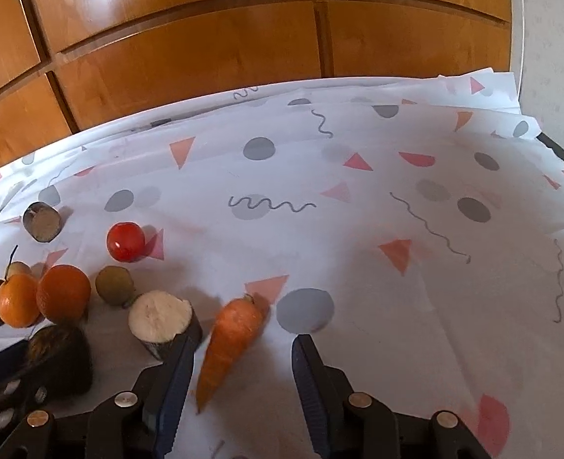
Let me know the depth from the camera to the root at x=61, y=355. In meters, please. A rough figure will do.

0.10 meters from the camera.

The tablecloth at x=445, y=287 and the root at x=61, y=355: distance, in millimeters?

Roughly 205 millimeters.

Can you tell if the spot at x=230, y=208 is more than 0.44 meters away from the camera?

No.

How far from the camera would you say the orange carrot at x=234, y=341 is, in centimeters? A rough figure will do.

13 centimeters or so.

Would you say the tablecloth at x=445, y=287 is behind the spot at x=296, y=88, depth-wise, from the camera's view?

No.

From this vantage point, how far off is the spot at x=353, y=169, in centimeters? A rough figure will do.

The camera is 25 centimeters from the spot at x=353, y=169.

